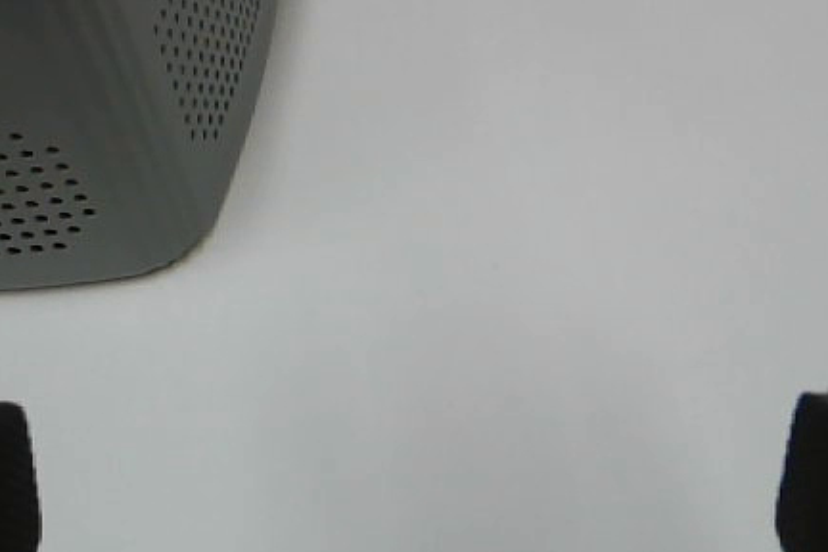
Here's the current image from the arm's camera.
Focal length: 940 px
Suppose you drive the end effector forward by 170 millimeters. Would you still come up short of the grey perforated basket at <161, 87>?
Yes.

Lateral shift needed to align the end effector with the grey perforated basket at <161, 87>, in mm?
98 millimeters left.

